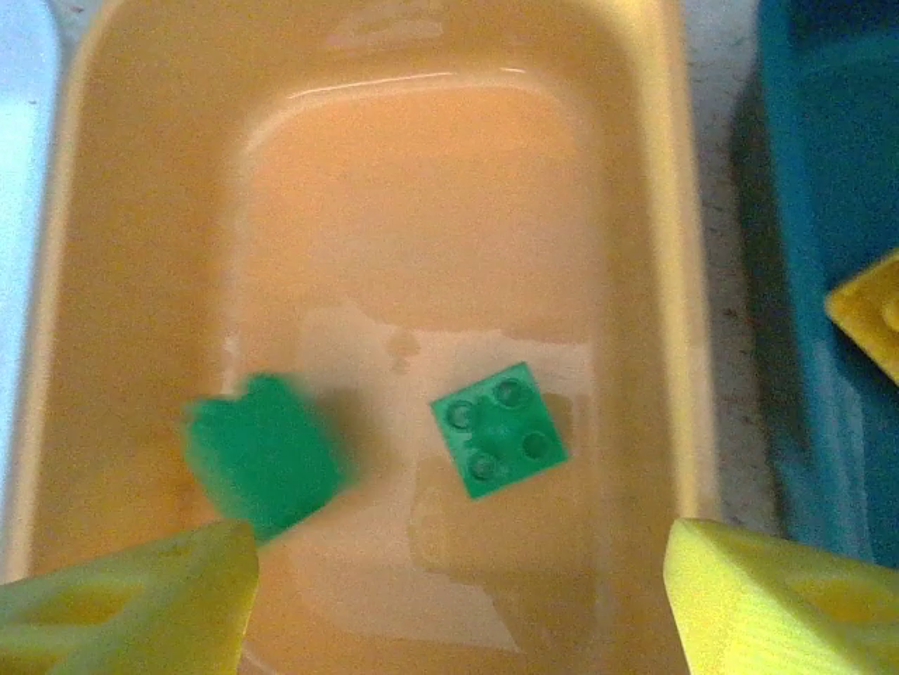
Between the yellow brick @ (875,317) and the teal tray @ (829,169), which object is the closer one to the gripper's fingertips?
yellow brick
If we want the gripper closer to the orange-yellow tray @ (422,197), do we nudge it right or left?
left
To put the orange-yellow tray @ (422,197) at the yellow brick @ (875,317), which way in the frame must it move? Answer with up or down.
down
